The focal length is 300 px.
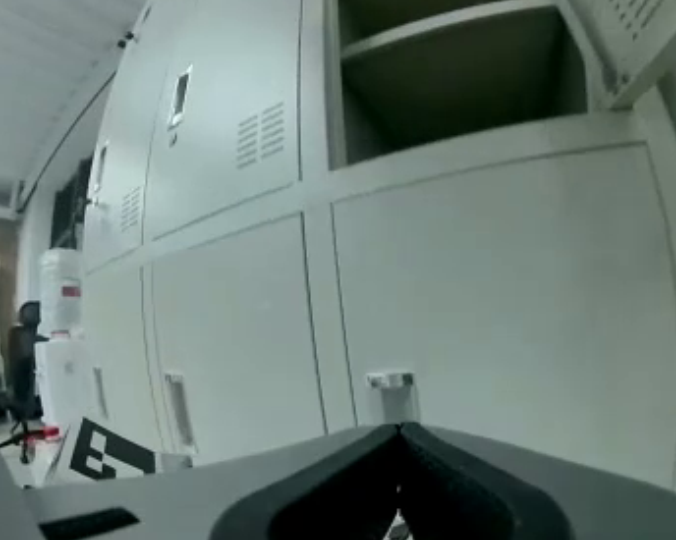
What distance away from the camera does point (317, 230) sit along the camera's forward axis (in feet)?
0.87

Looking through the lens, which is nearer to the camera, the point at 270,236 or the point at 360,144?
the point at 270,236

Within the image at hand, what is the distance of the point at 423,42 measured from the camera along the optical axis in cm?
30.7

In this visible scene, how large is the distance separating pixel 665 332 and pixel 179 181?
52.5 cm

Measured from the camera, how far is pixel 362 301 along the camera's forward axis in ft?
0.78

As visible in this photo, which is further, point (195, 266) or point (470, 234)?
point (195, 266)

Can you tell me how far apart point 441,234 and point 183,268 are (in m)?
0.30

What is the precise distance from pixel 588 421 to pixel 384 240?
20.7cm

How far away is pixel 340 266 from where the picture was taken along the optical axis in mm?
250

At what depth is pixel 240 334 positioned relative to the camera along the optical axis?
0.30 m

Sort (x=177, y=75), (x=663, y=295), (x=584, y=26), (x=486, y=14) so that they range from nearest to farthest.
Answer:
(x=663, y=295), (x=584, y=26), (x=486, y=14), (x=177, y=75)

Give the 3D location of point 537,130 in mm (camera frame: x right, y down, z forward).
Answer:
(144, -107, 179)

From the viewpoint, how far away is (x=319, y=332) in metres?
0.26

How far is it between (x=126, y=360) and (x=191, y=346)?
0.19 meters

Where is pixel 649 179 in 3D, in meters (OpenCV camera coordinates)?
(0.216, -0.069, 0.137)

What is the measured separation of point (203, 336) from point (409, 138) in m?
0.48

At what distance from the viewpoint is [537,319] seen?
173 millimetres

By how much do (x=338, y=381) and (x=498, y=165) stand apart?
0.21 meters

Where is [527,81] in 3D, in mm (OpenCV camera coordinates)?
(281, -301, 359)

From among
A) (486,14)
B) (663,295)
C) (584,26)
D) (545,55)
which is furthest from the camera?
(545,55)

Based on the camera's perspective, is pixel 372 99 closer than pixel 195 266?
No

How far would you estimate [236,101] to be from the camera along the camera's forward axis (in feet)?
1.12

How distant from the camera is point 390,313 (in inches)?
8.89
